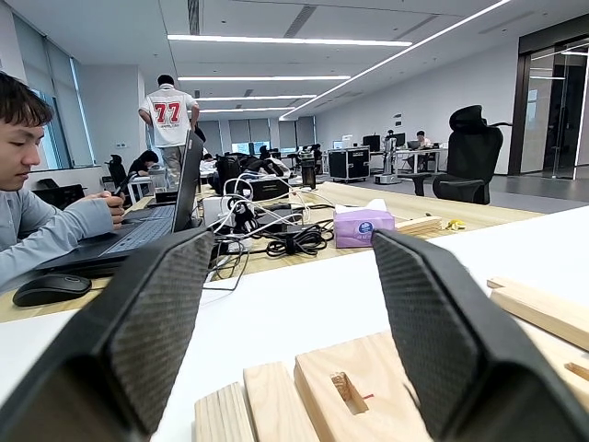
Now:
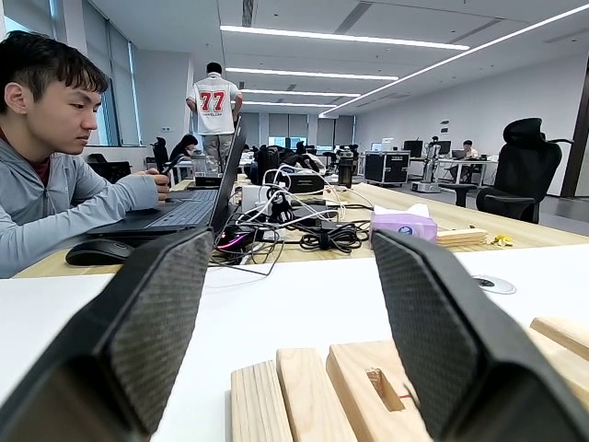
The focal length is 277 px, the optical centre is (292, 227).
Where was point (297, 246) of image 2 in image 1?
[264, 254]
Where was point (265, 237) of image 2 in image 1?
[230, 249]
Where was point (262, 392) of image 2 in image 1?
[228, 418]
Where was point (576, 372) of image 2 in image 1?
hidden
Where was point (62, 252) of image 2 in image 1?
[8, 294]
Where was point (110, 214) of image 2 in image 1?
[60, 245]
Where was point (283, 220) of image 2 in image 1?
[248, 229]
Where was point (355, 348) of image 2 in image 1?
[320, 355]
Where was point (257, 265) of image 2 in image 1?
[223, 281]
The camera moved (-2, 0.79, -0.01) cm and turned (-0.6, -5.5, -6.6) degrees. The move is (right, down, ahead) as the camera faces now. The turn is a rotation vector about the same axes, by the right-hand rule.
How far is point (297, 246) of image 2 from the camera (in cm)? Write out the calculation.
Match in image 1: (264, 254)
Lens distortion: small
Without the rotation = (264, 254) rotated by (0.6, 5.5, 6.6) degrees = (288, 249)
Parallax in x = 288 − 297 = -9 px, too small to triangulate
Depth by eye ≈ 61.3 cm
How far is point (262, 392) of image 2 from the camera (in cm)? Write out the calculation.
Match in image 1: (228, 418)
Lens distortion: small
Without the rotation = (228, 418) rotated by (0.6, 5.5, 6.6) degrees = (235, 403)
Parallax in x = 235 − 262 = -27 px
Pixels from centre = 235 − 292 = -57 px
Depth = (focal length × move right − pixels from centre × move ahead) / parallax = (277 × (-2) − (-57) × (-0.01)) / (-27) = (-554 − 0.57) / (-27) = -554.57 / (-27) = 20.5 cm
